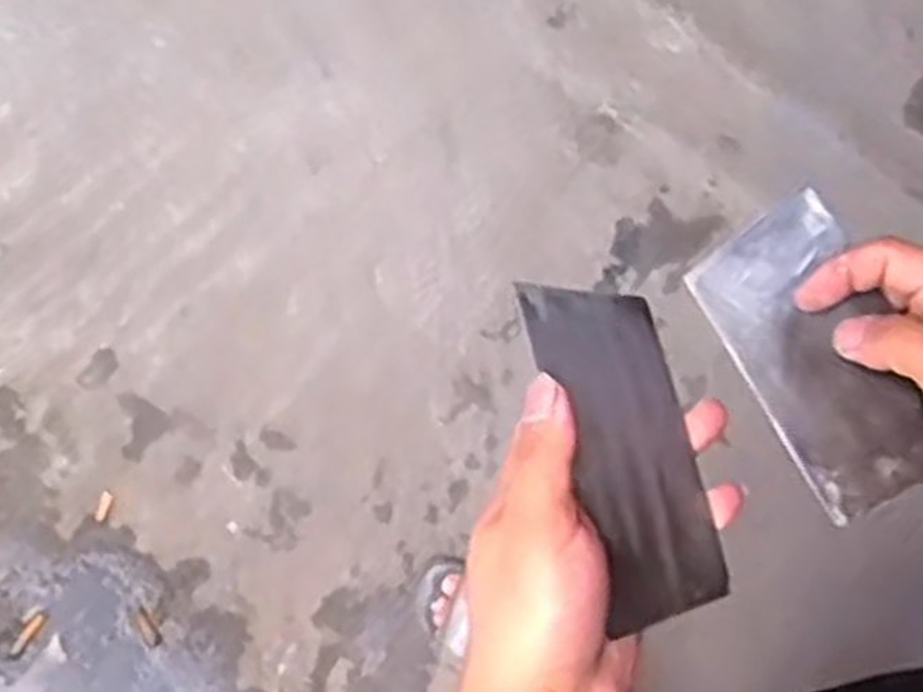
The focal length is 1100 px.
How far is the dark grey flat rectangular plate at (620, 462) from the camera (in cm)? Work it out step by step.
Endpoints: (582, 290), (669, 619)
Real size ≈ 13.6 cm
Size in the image = √((669 - 582)² + (619 - 290)²) = 340 px
Depth = focal length · real size / size in the image = 1100 · 13.6 / 340 = 44.0 cm
